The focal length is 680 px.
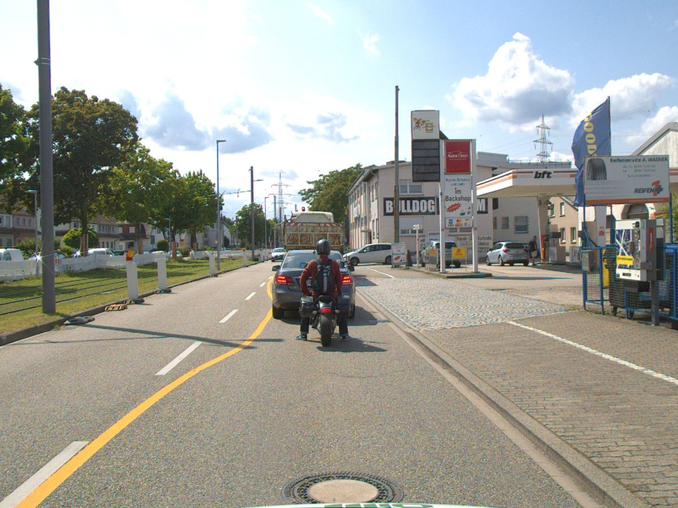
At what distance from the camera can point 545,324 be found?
12.5 meters

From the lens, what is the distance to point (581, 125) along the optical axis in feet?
79.2

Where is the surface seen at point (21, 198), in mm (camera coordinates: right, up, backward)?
(-20978, 3511, -45358)

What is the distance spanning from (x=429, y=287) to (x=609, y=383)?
55.2 ft

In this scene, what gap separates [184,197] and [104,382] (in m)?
73.1

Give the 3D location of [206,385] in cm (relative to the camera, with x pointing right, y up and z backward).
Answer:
(-150, -141, -771)

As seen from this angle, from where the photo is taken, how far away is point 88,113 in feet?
151

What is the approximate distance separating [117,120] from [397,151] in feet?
61.7

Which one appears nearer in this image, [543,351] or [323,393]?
[323,393]

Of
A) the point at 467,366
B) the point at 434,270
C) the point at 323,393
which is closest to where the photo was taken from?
the point at 323,393

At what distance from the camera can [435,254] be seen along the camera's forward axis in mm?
34946

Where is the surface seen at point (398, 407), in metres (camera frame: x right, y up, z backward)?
(0.58, -1.44, -6.73)

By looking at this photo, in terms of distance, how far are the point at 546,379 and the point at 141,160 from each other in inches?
2419

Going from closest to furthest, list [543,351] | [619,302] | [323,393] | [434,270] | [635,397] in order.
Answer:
[635,397]
[323,393]
[543,351]
[619,302]
[434,270]

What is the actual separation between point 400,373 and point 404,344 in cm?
260

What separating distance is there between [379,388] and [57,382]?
3850 millimetres

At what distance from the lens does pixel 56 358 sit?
403 inches

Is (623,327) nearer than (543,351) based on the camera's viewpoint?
No

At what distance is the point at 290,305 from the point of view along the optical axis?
14.3m

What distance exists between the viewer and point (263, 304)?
1892 centimetres

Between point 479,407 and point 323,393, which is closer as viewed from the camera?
point 479,407

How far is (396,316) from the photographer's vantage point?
15465 millimetres

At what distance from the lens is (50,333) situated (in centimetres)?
1388
